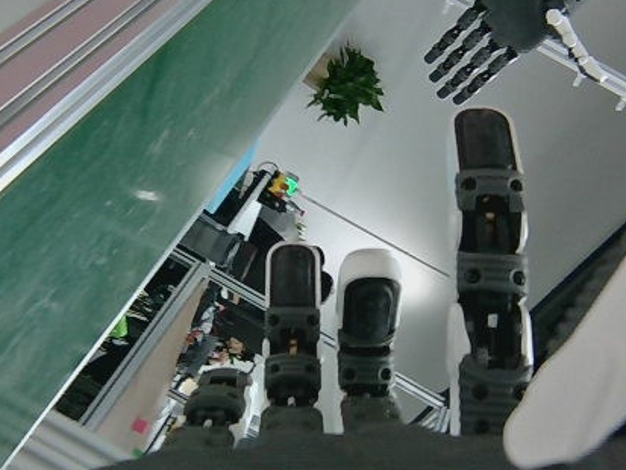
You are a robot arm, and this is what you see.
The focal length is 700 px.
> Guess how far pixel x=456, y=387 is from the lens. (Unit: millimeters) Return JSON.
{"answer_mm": 167}
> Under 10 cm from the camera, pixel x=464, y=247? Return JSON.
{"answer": false}
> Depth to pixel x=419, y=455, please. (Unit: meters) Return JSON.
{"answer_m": 0.096}
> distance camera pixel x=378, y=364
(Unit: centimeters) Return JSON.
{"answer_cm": 20.3}
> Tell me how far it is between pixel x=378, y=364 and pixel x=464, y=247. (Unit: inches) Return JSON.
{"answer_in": 1.9}
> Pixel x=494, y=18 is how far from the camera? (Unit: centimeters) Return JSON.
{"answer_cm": 74.9}
